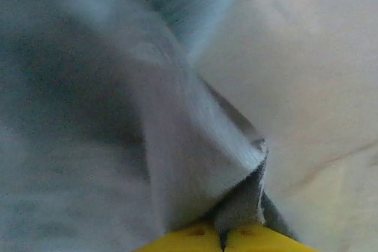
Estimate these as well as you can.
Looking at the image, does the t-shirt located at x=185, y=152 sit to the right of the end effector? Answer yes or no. no
